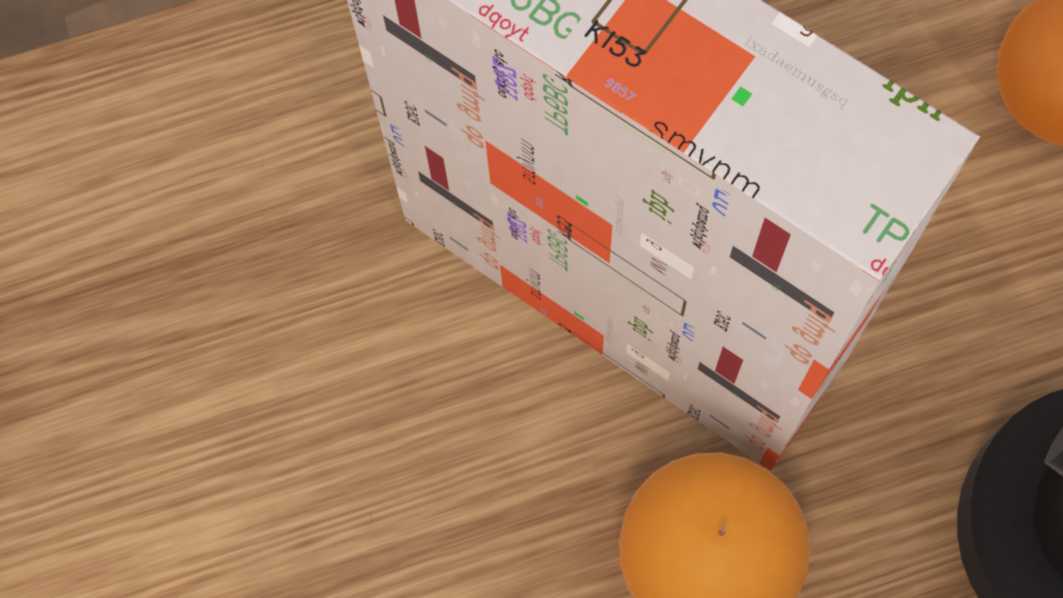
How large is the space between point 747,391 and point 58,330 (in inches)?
12.88

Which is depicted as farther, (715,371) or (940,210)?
(940,210)

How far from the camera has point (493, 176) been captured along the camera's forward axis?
2.142 ft

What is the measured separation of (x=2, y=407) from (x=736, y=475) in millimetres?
338

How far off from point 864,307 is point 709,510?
7.18 inches

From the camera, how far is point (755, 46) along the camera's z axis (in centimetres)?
52.0

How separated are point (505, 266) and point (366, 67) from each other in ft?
0.483

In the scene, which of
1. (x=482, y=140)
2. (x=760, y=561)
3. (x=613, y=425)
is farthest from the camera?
(x=613, y=425)

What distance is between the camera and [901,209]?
1.651 feet

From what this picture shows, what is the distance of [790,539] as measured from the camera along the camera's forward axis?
27.13 inches

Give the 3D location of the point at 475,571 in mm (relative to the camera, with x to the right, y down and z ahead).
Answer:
(-25, 121, 752)

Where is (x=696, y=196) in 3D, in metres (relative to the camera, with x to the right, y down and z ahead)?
(0.052, -0.032, 0.534)

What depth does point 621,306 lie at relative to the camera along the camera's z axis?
693 millimetres

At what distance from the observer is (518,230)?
0.694 meters

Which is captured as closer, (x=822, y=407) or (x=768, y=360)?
(x=768, y=360)

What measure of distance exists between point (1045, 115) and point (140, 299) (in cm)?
42.5

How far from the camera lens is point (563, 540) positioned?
755 mm

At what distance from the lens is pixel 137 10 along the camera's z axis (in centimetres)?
151.5

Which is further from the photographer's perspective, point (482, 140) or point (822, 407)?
point (822, 407)

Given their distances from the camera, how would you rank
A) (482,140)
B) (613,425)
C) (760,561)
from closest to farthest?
(482,140), (760,561), (613,425)

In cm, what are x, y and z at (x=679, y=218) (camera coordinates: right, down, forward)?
(4.9, -2.7, 56.1)

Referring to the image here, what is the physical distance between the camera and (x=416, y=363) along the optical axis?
0.781m

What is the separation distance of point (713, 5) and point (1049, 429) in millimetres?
303
